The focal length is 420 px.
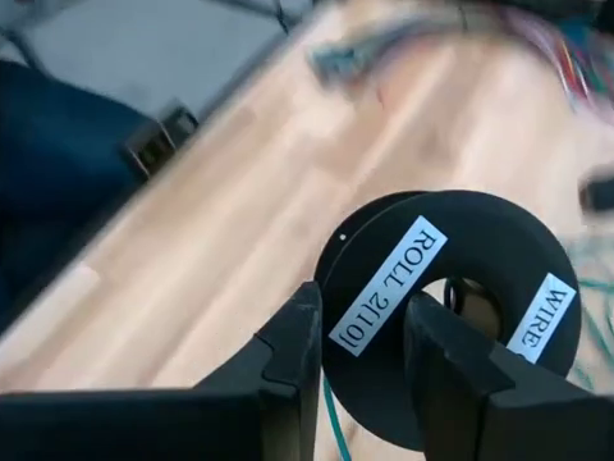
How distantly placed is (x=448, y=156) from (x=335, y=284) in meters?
0.366

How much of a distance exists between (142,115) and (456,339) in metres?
0.794

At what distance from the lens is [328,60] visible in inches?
19.97

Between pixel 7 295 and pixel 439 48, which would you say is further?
pixel 7 295

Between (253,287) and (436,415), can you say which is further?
(253,287)

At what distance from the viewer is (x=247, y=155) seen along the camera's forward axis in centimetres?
45.2

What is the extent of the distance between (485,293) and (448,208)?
2.5 cm

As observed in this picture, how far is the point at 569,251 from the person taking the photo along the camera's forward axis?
35.7 centimetres

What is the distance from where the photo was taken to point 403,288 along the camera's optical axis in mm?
101

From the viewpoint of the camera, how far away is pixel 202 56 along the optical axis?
5.837 ft

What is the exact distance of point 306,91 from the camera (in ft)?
1.634

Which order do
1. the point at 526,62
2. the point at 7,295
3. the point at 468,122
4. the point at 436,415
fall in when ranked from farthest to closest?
the point at 7,295
the point at 526,62
the point at 468,122
the point at 436,415

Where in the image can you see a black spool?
[449,307]

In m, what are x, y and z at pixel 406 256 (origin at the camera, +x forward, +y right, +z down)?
(0.102, 0.025, 0.006)

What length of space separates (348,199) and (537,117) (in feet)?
0.771

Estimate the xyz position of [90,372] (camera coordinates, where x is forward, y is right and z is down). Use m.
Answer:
(0.342, -0.176, 0.115)

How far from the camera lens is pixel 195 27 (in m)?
1.900

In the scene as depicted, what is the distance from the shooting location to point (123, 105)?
0.778m
